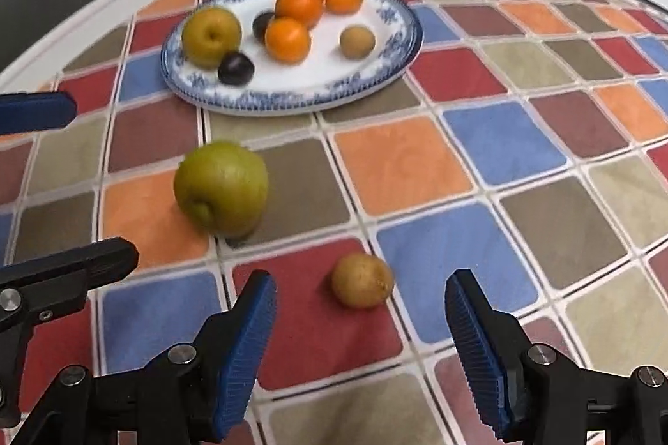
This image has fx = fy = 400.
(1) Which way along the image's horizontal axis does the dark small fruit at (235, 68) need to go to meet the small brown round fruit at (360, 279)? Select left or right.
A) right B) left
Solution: A) right
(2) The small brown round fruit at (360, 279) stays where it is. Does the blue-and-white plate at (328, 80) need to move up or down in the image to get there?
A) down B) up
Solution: A) down
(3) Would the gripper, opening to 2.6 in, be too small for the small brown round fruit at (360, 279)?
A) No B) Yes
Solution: A) No
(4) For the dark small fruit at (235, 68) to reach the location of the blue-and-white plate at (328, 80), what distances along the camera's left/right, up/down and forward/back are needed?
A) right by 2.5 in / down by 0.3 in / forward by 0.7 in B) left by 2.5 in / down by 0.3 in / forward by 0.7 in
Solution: A) right by 2.5 in / down by 0.3 in / forward by 0.7 in
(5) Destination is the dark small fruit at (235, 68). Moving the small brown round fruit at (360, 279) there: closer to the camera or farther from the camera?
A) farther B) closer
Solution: A) farther
